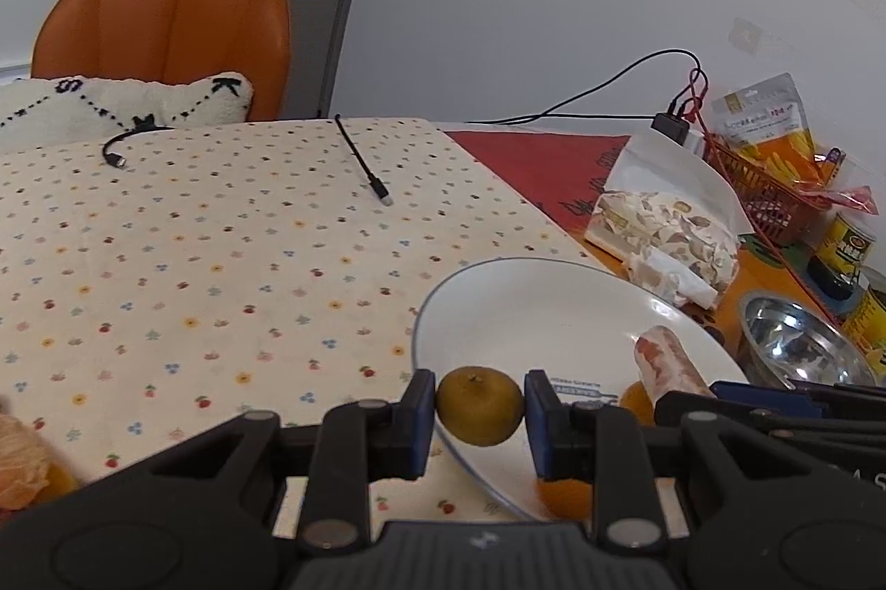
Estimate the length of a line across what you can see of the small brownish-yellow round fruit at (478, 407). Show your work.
True span ≈ 2.4 cm
Opposite edges: (476, 445), (482, 366)
Apparent span = √((482 − 476)² + (445 − 366)²) = 79 px
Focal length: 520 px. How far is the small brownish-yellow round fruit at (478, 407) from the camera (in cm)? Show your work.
Depth = focal length × true span ÷ apparent span = 520 × 2.4 ÷ 79 = 15.8 cm
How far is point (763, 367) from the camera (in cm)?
29.5
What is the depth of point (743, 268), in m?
0.537
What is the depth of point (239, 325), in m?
0.265
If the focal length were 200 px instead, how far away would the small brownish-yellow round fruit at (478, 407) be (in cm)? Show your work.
Depth = focal length × true span ÷ apparent span = 200 × 2.4 ÷ 79 = 6.1 cm
